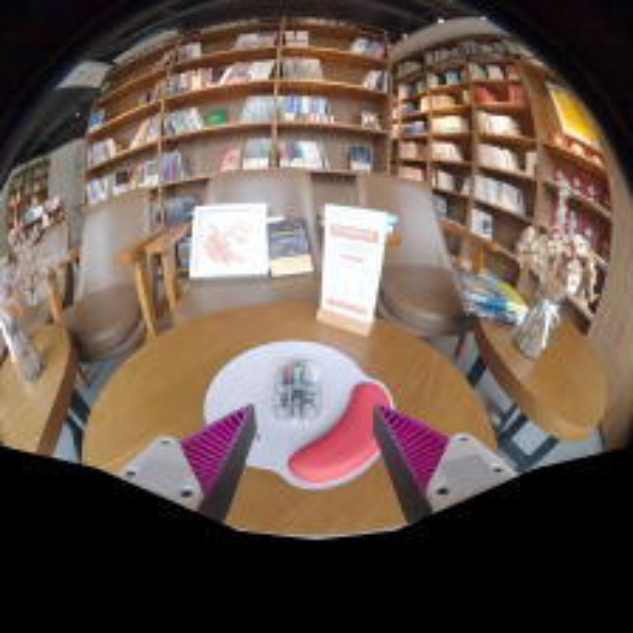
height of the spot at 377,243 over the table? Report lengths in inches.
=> Approximately 6.6 inches.
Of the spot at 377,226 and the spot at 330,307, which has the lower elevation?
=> The spot at 330,307.
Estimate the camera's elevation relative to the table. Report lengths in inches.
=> Approximately 10.6 inches.
